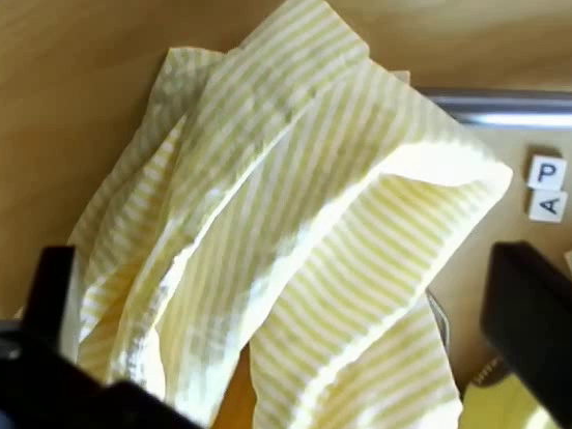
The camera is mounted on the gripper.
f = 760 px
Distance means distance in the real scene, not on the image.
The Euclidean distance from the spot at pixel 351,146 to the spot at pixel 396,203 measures 38 millimeters.
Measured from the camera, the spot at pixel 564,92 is 456 millimeters away.
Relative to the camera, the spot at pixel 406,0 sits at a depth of 439 millimeters.
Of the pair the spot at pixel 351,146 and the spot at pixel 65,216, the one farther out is the spot at pixel 65,216.
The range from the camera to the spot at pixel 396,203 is 384 millimeters.
